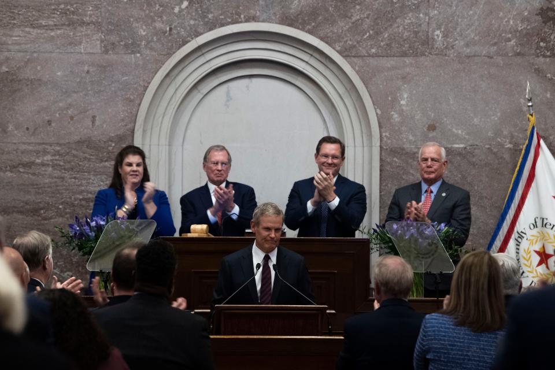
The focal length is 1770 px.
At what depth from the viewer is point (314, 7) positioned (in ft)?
55.4

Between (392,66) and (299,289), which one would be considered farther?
(392,66)

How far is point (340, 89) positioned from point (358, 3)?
2.78 feet

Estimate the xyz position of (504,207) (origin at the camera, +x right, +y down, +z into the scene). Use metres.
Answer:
(2.00, 0.20, 15.61)

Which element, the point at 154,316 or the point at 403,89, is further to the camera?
the point at 403,89

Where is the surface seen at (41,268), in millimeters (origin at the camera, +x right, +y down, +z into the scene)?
(-1200, 425, 9023)

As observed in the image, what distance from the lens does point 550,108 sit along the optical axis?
16.8 metres

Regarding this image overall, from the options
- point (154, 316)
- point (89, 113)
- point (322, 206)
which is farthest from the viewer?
point (89, 113)

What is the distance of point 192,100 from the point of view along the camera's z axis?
56.7 feet

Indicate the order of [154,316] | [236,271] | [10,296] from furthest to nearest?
[236,271]
[154,316]
[10,296]

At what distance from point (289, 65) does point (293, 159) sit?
0.93 metres

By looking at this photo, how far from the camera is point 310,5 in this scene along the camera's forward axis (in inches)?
664

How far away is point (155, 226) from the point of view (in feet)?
40.1

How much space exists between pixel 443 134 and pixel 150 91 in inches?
109

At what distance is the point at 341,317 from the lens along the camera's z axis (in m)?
12.1

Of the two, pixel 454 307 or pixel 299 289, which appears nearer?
pixel 454 307

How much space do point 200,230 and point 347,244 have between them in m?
1.12

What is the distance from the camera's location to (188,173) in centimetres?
1733

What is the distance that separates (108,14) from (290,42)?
5.79ft

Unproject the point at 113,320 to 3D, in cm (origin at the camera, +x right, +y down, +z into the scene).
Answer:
(-63, 52, 674)

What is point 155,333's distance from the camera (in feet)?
21.9

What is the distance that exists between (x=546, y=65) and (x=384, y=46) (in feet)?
5.09

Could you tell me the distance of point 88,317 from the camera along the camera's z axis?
5.34m
